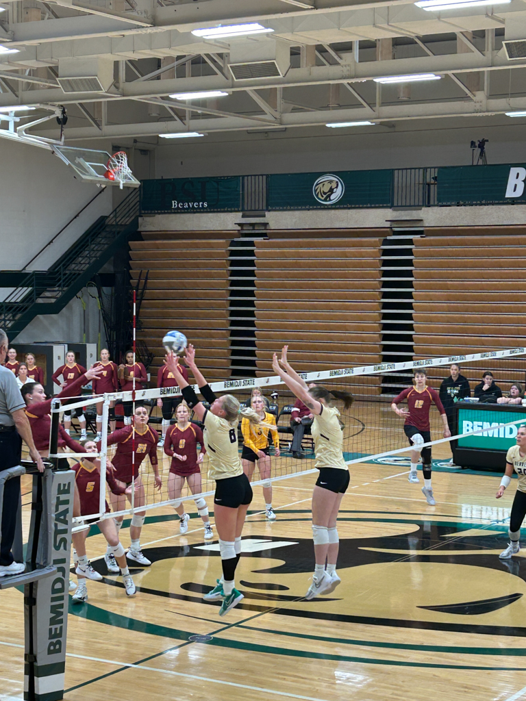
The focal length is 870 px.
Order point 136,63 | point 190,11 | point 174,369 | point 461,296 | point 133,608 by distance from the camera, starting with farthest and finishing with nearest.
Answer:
point 136,63
point 461,296
point 190,11
point 133,608
point 174,369

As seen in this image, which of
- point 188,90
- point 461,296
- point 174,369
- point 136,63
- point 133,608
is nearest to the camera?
point 174,369

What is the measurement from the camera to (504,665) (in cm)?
696

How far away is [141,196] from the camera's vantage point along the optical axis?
2742cm

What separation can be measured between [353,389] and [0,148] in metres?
12.1

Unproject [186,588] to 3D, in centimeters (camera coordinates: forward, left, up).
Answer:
(903, 79, -248)

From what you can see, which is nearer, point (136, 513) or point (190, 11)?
point (136, 513)

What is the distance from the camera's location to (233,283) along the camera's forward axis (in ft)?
87.6

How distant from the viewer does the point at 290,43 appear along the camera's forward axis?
1503 cm

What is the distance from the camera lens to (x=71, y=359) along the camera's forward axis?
17.5 metres

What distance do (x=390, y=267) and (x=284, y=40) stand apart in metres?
10.4

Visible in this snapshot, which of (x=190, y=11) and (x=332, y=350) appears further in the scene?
(x=332, y=350)

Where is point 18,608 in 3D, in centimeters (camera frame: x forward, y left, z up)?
(858, 242, -256)

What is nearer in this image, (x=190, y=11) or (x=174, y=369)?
(x=174, y=369)

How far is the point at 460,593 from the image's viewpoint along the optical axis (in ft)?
29.0

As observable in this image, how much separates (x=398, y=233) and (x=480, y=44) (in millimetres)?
5327

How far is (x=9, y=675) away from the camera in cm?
680

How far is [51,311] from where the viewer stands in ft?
81.4

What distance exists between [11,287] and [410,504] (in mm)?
15945

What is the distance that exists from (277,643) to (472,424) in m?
8.76

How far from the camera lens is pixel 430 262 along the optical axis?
76.4 feet

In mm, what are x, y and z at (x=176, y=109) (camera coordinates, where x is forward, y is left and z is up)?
(27781, 2774, 7709)

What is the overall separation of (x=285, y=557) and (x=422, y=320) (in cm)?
1441
